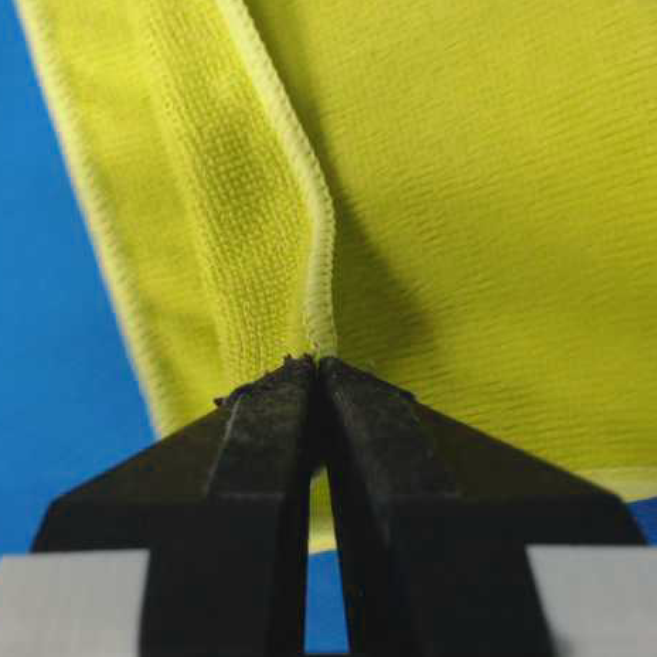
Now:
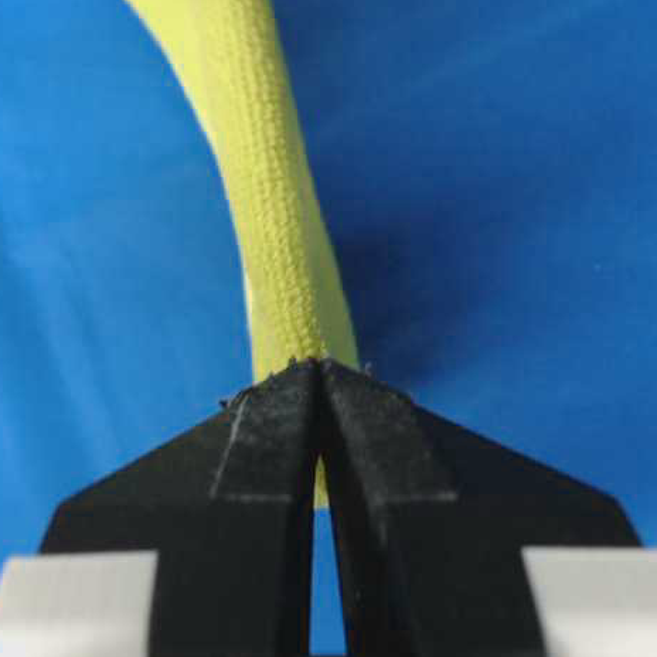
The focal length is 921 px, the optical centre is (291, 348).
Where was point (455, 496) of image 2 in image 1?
on the gripper
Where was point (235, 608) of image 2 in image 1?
on the gripper
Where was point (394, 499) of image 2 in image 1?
on the gripper
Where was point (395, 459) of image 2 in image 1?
on the gripper
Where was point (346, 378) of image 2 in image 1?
on the gripper
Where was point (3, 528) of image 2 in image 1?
hidden
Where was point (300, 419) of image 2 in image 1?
on the gripper
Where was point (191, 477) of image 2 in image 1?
on the gripper
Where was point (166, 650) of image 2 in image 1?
on the gripper
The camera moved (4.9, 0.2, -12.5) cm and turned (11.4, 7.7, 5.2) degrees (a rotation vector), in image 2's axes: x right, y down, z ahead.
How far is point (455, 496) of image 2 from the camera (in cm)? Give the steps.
Same point in image 1: it moves with the camera, so can't triangulate
Depth ~ 8.9 cm
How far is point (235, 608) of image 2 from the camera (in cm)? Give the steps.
Same point in image 1: it moves with the camera, so can't triangulate
Depth ~ 7.6 cm
